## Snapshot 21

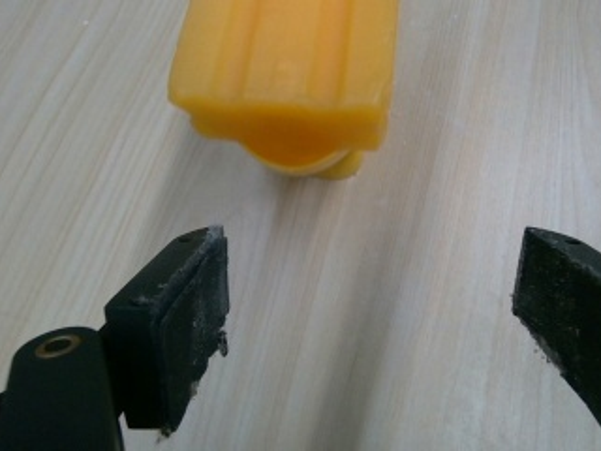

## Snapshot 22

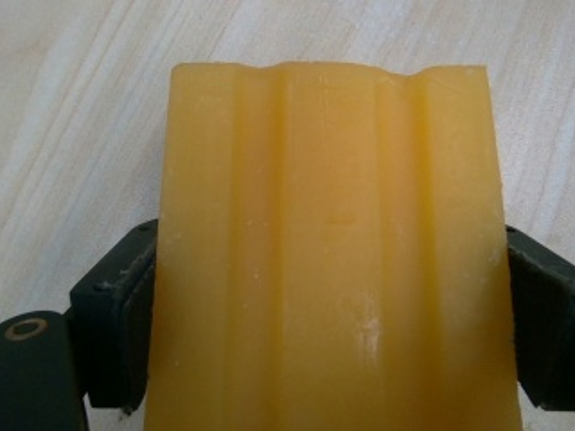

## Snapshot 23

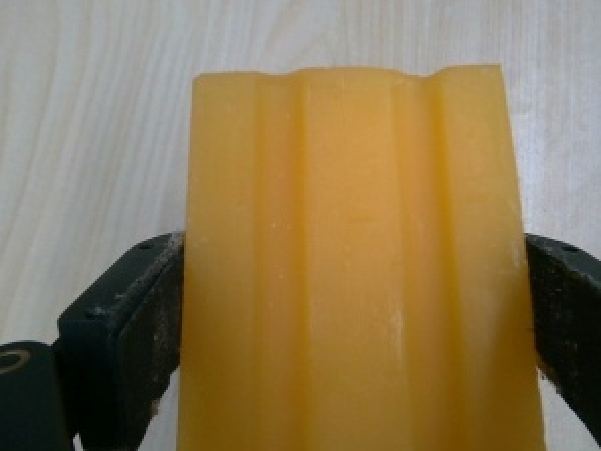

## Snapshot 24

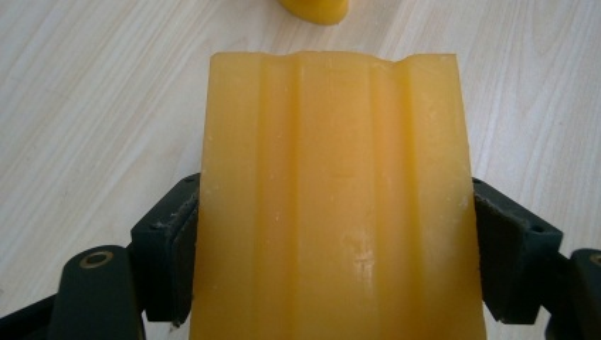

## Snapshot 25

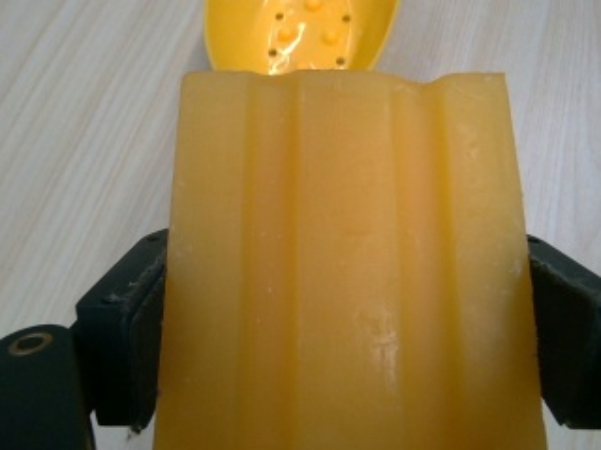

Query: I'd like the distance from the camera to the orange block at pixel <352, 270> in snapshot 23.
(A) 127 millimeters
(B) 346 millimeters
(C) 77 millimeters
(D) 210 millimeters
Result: C
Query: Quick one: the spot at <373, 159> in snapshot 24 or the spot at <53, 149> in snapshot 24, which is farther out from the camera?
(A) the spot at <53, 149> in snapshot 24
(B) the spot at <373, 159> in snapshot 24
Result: A
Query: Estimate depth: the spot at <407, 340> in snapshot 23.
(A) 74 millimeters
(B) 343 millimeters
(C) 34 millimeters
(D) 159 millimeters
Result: A
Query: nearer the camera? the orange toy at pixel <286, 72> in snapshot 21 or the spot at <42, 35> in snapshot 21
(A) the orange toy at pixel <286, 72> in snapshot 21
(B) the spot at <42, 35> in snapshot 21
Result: A
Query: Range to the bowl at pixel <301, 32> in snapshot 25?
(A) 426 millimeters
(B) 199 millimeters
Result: B
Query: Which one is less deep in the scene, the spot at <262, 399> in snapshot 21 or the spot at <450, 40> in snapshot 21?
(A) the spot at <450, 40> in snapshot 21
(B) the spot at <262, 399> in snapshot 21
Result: B
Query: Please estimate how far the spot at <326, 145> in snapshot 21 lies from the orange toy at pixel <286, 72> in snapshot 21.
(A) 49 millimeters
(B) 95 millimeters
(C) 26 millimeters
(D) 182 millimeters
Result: C
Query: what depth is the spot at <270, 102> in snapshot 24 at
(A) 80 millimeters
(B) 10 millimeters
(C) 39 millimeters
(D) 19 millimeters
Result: A
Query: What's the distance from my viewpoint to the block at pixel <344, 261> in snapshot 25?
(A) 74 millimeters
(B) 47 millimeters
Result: A
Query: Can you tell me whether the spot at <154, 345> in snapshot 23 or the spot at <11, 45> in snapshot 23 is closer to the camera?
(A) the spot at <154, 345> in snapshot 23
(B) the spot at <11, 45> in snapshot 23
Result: A
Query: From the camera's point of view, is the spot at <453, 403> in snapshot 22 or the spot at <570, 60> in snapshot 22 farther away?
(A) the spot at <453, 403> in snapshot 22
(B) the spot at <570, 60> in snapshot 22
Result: B
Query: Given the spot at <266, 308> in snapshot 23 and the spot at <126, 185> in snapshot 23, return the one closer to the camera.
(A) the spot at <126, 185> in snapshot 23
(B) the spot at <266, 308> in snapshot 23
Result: B
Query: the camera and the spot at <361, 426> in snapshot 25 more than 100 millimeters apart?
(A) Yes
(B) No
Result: B
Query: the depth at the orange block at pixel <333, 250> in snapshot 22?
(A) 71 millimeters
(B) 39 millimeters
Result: A
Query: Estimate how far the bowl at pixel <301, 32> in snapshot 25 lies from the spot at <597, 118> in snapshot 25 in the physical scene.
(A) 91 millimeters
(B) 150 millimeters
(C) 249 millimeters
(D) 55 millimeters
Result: B
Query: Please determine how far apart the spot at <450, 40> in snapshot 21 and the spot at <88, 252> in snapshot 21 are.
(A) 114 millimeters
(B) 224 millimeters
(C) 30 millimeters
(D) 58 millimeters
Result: B
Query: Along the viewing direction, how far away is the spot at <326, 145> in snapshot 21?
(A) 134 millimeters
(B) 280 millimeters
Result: A
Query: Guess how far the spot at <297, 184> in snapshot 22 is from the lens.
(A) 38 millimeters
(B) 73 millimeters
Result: B
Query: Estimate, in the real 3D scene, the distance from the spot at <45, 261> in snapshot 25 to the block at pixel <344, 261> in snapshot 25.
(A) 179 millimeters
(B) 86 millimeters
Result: A
